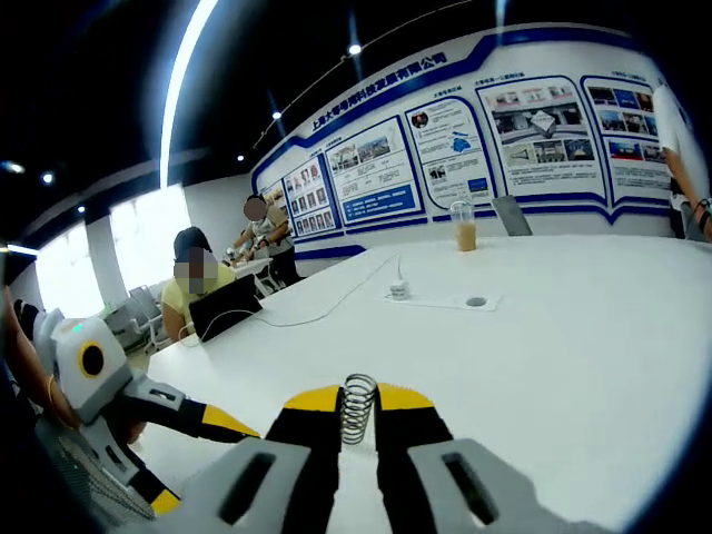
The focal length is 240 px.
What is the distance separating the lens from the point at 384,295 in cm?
56.6

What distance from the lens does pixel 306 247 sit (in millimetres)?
3877

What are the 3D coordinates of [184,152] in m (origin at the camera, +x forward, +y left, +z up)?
(2.798, 3.074, 2.131)

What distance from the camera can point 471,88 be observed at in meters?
1.374

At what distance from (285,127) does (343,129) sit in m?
1.329

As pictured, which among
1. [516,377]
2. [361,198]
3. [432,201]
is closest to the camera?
[516,377]

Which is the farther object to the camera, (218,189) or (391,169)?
(218,189)

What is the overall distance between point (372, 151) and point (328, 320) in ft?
7.710

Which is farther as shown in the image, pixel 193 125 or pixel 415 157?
pixel 193 125

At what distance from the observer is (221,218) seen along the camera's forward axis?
13.411ft

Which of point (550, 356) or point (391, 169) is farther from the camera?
point (391, 169)

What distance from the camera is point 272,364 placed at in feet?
1.224

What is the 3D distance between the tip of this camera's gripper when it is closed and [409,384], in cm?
16.2

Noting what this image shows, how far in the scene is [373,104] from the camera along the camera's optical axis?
2043mm

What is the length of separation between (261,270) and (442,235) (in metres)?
1.878

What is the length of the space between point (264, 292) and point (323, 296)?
69.58 inches

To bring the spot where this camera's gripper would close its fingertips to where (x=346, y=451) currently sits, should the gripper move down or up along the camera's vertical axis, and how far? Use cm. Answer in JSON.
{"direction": "down", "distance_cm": 11.2}

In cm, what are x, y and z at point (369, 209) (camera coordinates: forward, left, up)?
(269.9, -11.5, 77.3)

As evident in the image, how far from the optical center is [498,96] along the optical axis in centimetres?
125.6

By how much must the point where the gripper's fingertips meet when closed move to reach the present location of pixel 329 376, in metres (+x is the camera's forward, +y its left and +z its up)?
(0.187, 0.048, -0.085)

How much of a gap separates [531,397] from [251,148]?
194.71 inches

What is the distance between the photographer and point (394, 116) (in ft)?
6.479

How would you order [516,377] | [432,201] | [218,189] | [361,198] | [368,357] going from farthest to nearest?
1. [218,189]
2. [361,198]
3. [432,201]
4. [368,357]
5. [516,377]

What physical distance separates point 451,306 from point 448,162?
1.911m

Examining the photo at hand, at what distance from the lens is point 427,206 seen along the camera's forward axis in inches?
86.64

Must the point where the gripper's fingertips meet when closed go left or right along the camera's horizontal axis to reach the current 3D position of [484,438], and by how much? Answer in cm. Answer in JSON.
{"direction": "right", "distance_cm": 11.0}

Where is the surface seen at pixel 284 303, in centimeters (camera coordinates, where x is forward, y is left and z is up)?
(69.9, 23.6, -8.8)
